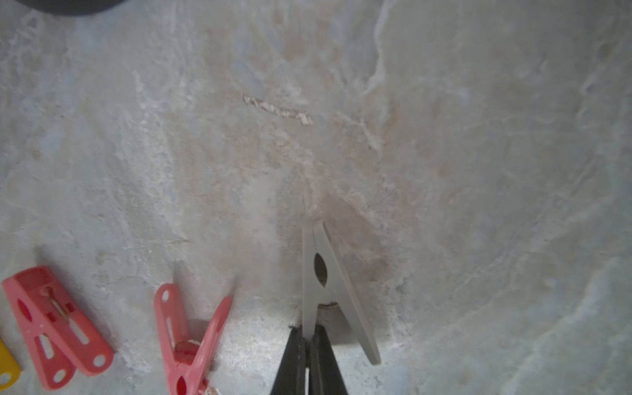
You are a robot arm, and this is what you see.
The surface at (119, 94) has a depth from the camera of 9.0 cm.
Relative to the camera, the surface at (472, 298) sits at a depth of 8.7 cm.
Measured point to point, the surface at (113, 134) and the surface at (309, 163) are 8.4 cm apart.
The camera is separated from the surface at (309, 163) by 8.6 cm.
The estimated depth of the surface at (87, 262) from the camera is 10.5 cm.
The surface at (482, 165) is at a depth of 7.9 cm.
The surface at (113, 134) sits 9.3 cm from the camera.
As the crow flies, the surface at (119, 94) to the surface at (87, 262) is 7.5 cm.
